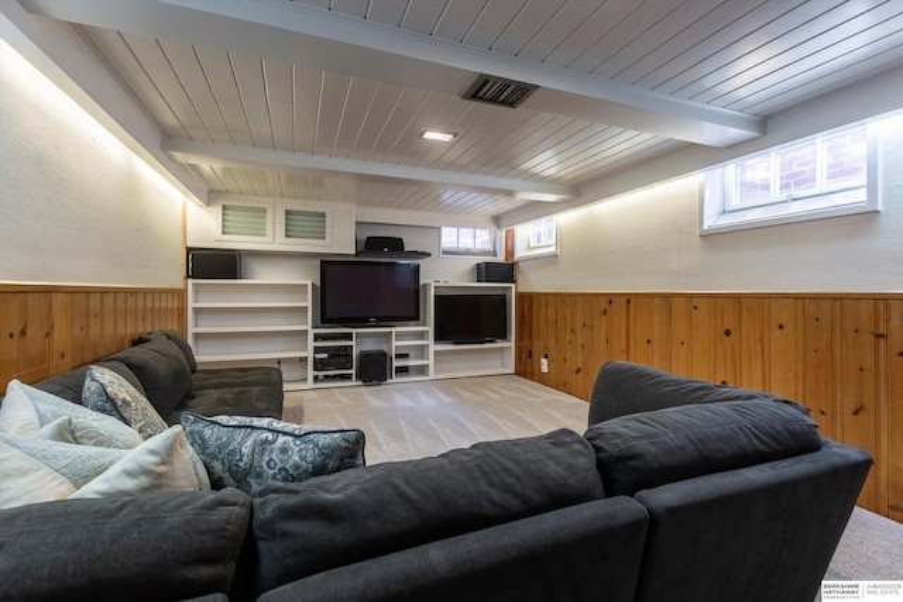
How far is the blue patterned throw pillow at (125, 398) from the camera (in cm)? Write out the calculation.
Edges: (84, 379), (169, 427)
Physical span ~ 33.5 cm
Span in pixels = sqrt((169 - 84)**2 + (427 - 379)**2) = 98 px
Focal length ~ 390 px
Distance = focal length * physical span / span in pixels = 390 * 33.5 / 98 = 133.3 cm
